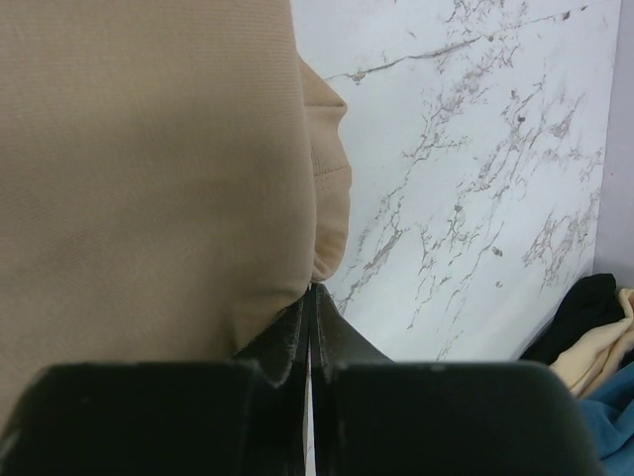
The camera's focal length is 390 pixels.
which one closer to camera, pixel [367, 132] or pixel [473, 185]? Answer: Pixel [367, 132]
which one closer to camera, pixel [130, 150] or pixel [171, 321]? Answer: Pixel [130, 150]
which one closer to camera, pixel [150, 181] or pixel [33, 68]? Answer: Pixel [33, 68]
